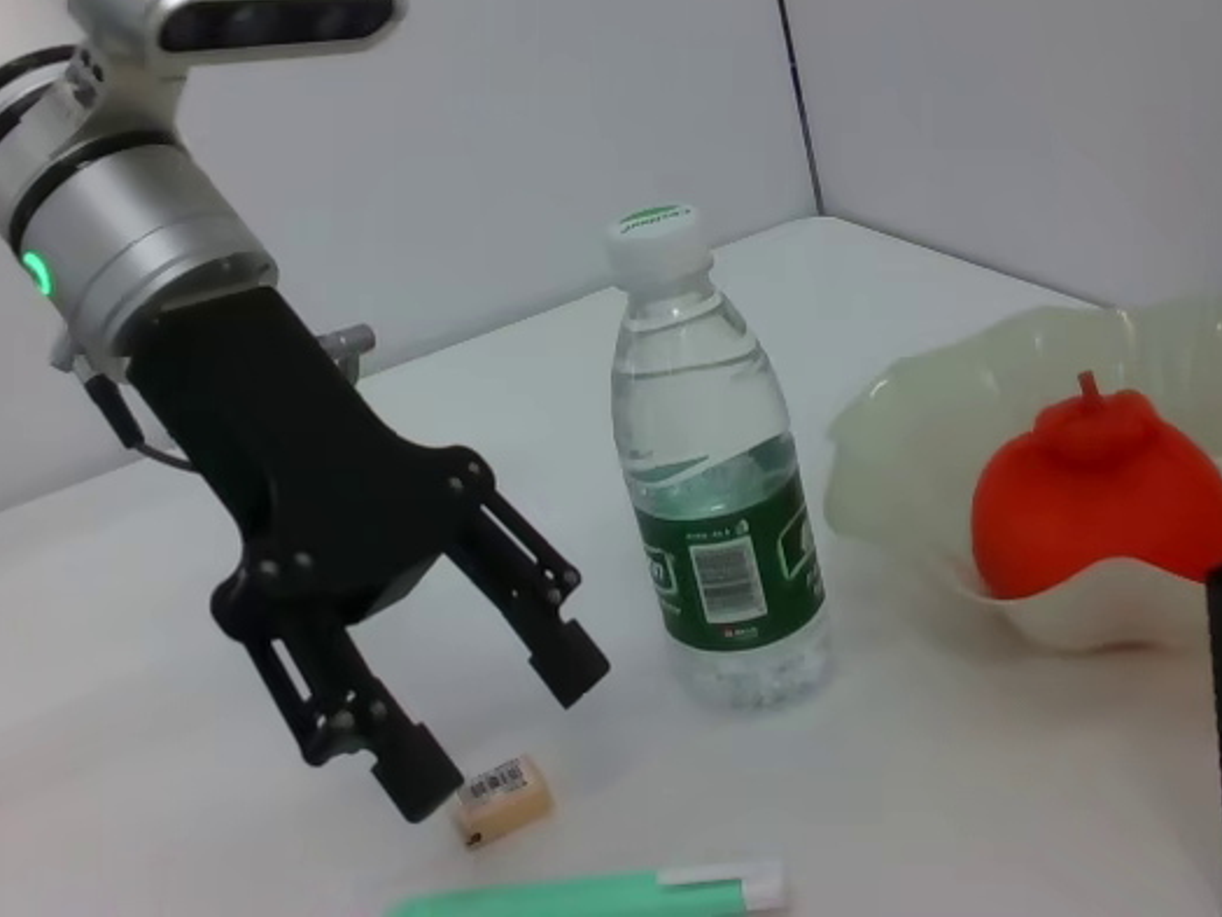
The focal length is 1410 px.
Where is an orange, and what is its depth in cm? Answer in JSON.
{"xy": [1108, 484], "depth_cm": 47.6}
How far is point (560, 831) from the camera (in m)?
0.47
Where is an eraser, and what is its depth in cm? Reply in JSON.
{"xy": [495, 799], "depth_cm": 47.0}
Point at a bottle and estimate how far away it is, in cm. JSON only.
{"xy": [712, 474], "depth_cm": 46.4}
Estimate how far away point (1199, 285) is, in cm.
66.0
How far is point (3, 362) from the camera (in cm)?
83.9
